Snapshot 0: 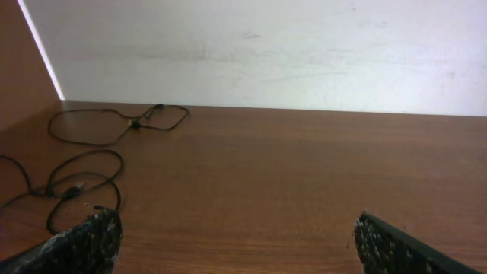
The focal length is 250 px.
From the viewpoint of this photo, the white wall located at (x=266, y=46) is 55.5 cm away.
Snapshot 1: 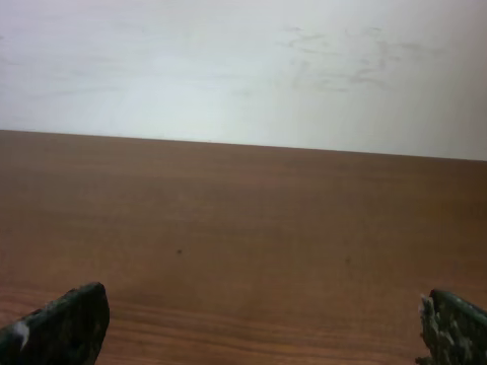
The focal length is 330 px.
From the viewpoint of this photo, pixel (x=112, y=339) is 27.9 cm away.
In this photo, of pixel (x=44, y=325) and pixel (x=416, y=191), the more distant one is pixel (x=416, y=191).
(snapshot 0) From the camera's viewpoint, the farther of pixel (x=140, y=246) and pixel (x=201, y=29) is pixel (x=201, y=29).
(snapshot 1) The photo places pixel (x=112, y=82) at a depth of 61.6 cm.
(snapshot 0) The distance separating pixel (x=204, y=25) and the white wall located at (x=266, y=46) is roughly 14.2 cm.
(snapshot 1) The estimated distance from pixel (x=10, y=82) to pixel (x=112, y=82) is 19.8 cm.
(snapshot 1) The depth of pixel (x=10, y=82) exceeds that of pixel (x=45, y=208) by 19.7 cm.
